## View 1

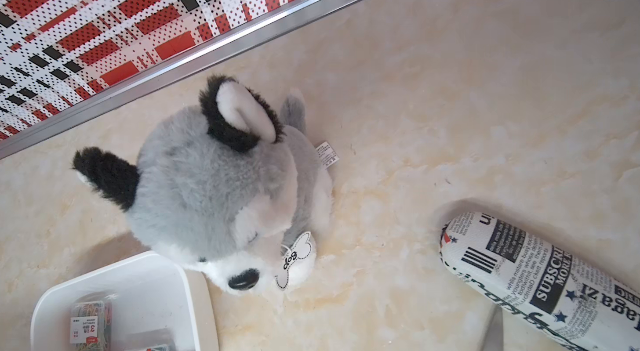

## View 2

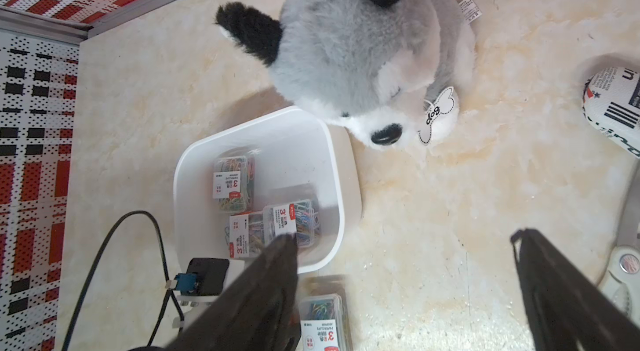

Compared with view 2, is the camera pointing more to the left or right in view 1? Right.
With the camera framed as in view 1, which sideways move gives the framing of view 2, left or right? Left.
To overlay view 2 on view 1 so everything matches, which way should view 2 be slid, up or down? Down.
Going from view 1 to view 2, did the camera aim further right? No.
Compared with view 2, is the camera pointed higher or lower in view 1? Higher.
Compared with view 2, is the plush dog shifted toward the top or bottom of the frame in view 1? Bottom.
